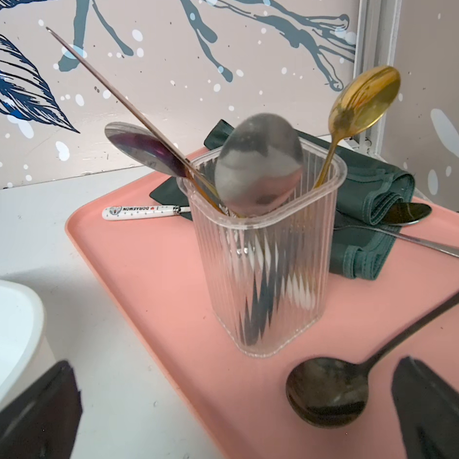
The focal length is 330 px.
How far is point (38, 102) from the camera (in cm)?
46.8
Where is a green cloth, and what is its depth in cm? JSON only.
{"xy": [378, 184], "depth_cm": 31.7}
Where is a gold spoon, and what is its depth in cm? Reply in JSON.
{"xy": [368, 95], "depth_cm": 20.2}
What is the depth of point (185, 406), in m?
0.20
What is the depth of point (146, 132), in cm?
19.1
